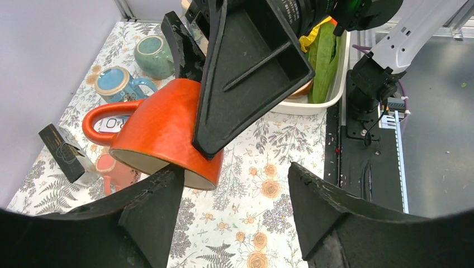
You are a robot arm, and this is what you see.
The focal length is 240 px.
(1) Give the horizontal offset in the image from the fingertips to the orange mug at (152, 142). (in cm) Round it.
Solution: left 4 centimetres
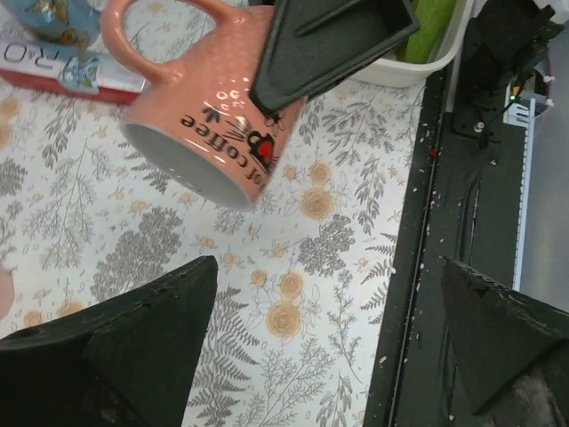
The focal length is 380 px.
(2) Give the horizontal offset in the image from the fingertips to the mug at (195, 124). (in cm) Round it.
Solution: left 5 centimetres
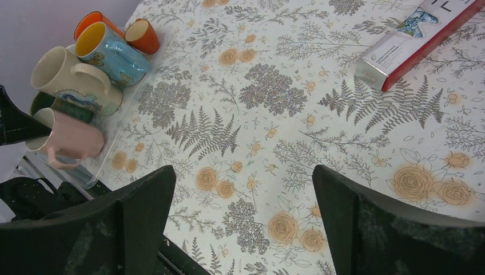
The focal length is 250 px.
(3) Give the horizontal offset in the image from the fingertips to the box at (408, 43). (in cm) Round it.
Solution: right 21 centimetres
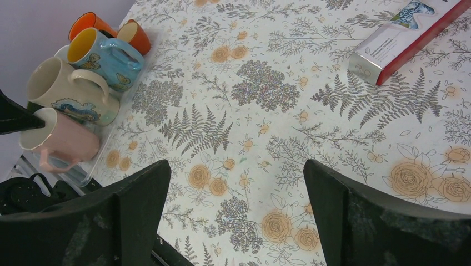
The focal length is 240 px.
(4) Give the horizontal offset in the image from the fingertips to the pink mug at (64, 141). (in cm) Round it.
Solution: left 31 centimetres
